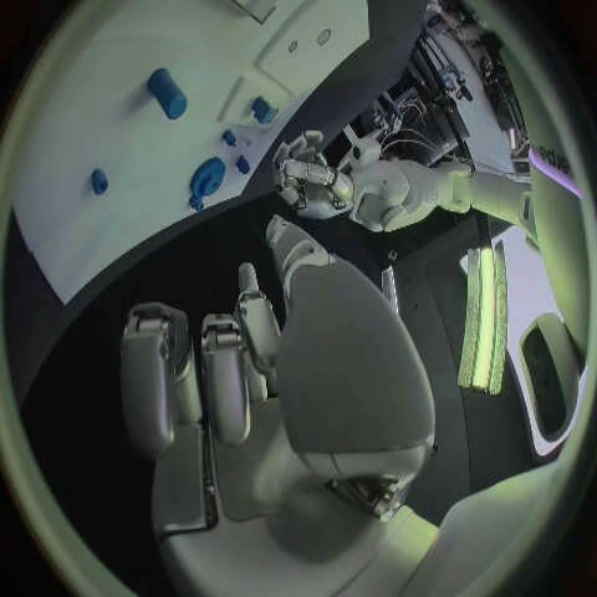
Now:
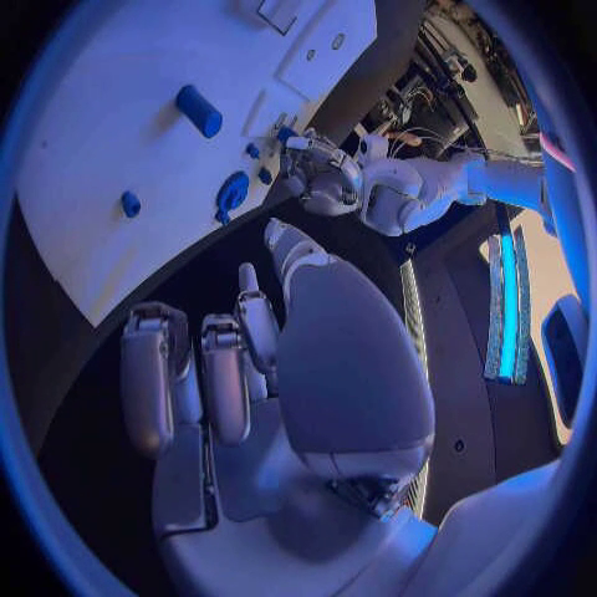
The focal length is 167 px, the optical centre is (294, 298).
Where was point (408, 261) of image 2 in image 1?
[389, 269]
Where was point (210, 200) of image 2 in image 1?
[184, 186]
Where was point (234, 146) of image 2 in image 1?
[209, 131]
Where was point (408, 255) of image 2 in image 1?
[389, 262]
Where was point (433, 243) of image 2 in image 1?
[415, 252]
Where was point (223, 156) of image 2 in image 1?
[197, 140]
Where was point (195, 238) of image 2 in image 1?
[168, 222]
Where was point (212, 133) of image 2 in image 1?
[176, 115]
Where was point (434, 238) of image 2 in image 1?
[416, 248]
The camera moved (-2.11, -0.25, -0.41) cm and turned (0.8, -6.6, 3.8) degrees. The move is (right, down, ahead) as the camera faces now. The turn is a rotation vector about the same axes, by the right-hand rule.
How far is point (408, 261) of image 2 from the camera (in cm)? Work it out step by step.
Same point in image 1: (389, 269)
Lens distortion: too large to triangulate
Depth by eye ≈ 220.3 cm
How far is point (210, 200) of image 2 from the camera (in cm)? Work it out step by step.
Same point in image 1: (184, 186)
Lens distortion: too large to triangulate
Depth by eye ≈ 21.2 cm
